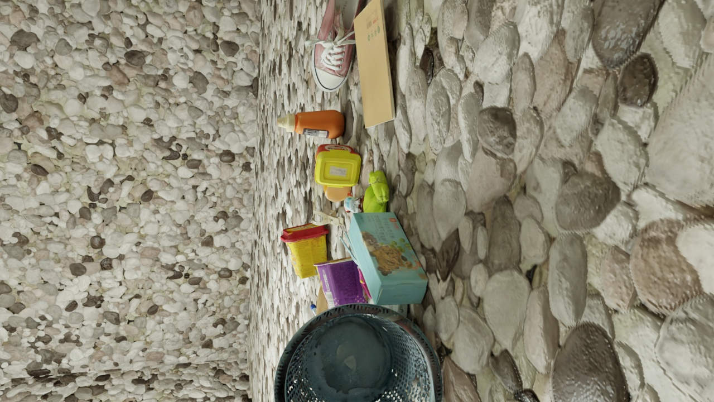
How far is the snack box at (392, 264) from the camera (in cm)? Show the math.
Edge pixels: (365, 212), (405, 304)
True size across the line of sight ≈ 15.7 cm
Size in pixels = √((405 − 365)² + (304 − 212)²) = 100 px
Focal length ≈ 510 px
Distance from the camera = focal length × true size / size in pixels = 510 × 15.7 / 100 = 80.1 cm
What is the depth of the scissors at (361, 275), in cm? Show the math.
Edge pixels: (342, 231), (371, 302)
True size across the line of sight ≈ 13.1 cm
Size in pixels = √((371 − 342)² + (302 − 231)²) = 77 px
Distance from the camera = focal length × true size / size in pixels = 510 × 13.1 / 77 = 86.8 cm
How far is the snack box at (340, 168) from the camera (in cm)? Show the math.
Edge pixels: (314, 166), (361, 166)
True size across the line of sight ≈ 9.6 cm
Size in pixels = 361 − 314 = 47 px
Distance from the camera = focal length × true size / size in pixels = 510 × 9.6 / 47 = 104.2 cm
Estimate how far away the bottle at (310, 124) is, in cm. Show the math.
Edge pixels: (276, 123), (344, 123)
True size across the line of sight ≈ 15.4 cm
Size in pixels = 344 − 276 = 68 px
Distance from the camera = focal length × true size / size in pixels = 510 × 15.4 / 68 = 115.5 cm
